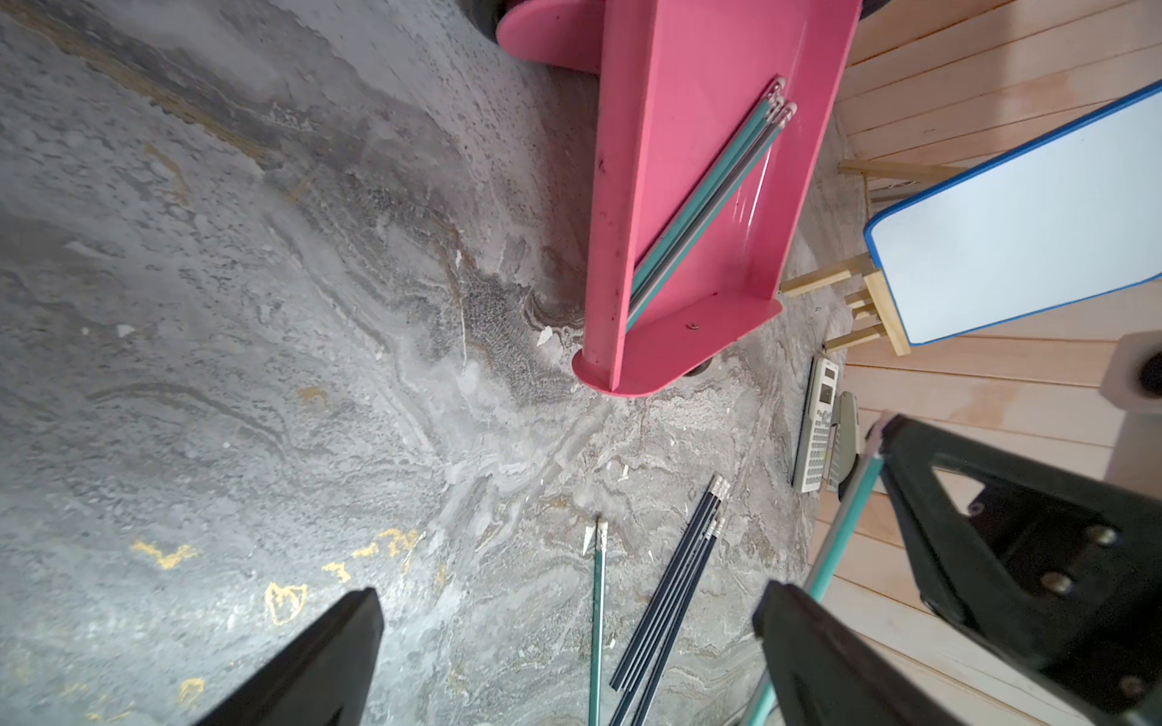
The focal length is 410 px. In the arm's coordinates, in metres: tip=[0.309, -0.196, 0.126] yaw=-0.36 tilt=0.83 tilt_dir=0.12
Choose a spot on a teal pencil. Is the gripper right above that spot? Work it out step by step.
Teal pencil: pixel (603, 525)
Going straight down, the gripper lands at: (390, 472)
Gap right in the picture ≈ 0.132 m
Gap up in the picture ≈ -0.067 m
Picture right, in the arm's axes = (cos(yaw), sin(yaw)) = (cos(-0.36), sin(-0.36)) = (0.936, -0.352)
Picture up, in the arm's axes = (-sin(yaw), cos(yaw)) = (0.352, 0.936)
Move = gap right · picture right + gap up · picture up = 0.132 · (0.936, -0.352) + (-0.067) · (0.352, 0.936) = (0.100, -0.109) m
Target = tip + move = (0.309, -0.196) + (0.100, -0.109) = (0.409, -0.305) m
Length of the move = √(0.100² + (-0.109)²) = 0.148 m
Lined up (within 0.02 m)? 0.148 ≥ 0.02, so no
